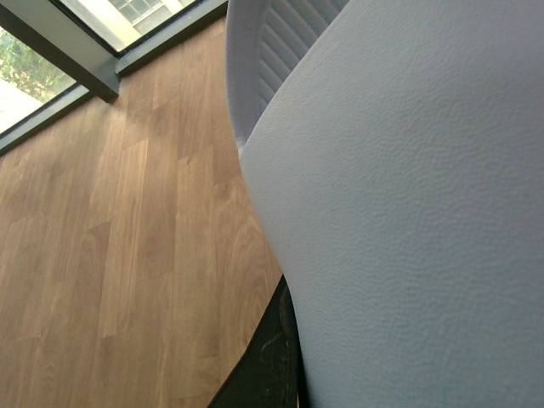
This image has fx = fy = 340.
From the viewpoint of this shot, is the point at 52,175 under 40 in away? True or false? False
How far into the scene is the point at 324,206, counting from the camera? 2.6 in
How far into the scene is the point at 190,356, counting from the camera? 24.1 in
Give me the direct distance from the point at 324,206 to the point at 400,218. 0.6 in
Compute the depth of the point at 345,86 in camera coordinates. 2.5 in
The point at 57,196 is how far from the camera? 45.1 in
